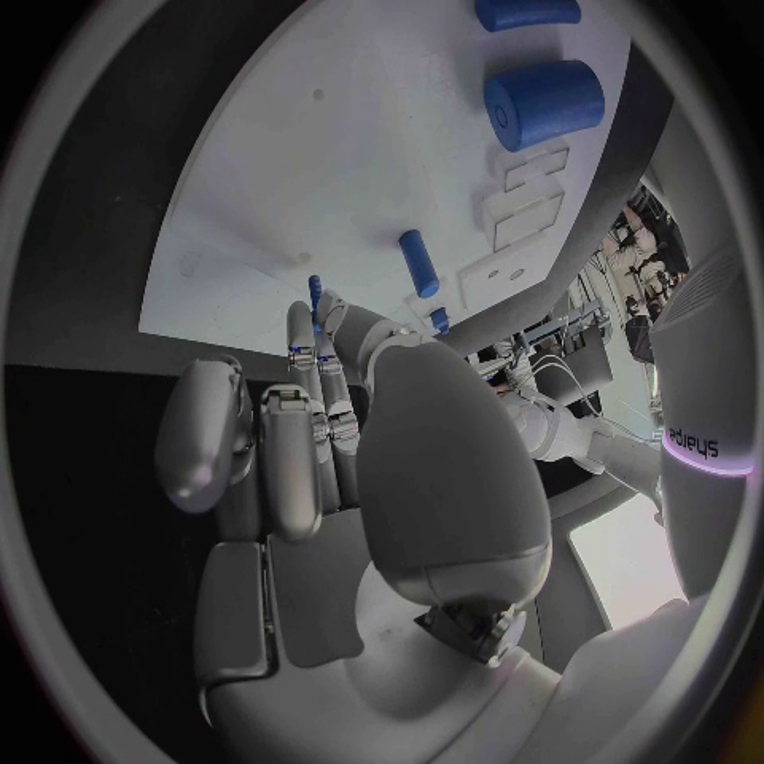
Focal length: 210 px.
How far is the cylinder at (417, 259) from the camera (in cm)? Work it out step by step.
Actual size ≈ 4.0 cm
Opposite edges: (408, 233), (431, 296)
Size in pixels = √((431 - 408)² + (296 - 233)²) = 67 px
Distance from the camera = focal length · actual size / size in pixels = 210 · 4.0 / 67 = 12.5 cm
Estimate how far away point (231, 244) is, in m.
0.101
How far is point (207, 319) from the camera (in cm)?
14.7
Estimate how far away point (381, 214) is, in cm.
12.5
